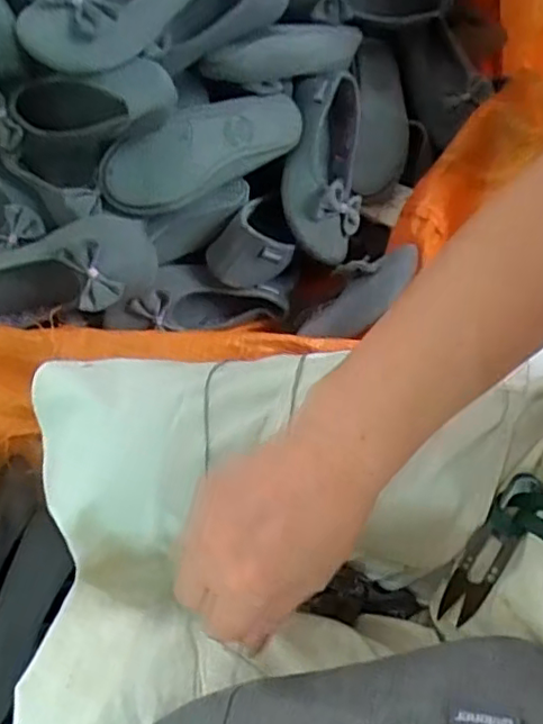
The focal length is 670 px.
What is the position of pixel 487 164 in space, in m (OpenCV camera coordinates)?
(0.264, -0.241, 0.835)

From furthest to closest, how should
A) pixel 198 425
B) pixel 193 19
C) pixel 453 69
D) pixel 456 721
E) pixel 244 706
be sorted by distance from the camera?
1. pixel 453 69
2. pixel 193 19
3. pixel 198 425
4. pixel 244 706
5. pixel 456 721

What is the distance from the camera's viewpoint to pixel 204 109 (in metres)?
0.768

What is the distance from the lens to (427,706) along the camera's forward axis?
0.297 meters

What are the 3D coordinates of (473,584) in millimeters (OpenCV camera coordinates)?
(123, 135, 406)

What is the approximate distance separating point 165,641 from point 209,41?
2.417ft

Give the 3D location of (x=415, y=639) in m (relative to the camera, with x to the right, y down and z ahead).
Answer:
(0.088, 0.169, 0.404)

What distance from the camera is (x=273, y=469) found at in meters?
0.329

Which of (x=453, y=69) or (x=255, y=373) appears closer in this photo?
(x=255, y=373)

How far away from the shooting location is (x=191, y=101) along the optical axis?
76.1 cm

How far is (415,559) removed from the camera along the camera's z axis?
41.4 centimetres

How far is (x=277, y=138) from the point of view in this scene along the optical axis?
0.791m

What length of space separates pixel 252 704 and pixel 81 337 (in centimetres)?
45.2

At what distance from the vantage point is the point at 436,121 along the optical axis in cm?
95.4

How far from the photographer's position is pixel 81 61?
2.199 feet

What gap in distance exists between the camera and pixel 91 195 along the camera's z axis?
0.751 m

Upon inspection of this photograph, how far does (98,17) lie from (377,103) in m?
0.388

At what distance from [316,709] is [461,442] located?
17.9 centimetres

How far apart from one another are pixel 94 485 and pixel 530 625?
0.260 meters

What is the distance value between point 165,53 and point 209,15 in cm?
12.2

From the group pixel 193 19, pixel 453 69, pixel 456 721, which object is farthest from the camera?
pixel 453 69

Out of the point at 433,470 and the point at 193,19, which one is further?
the point at 193,19

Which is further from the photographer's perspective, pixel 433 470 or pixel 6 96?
pixel 6 96
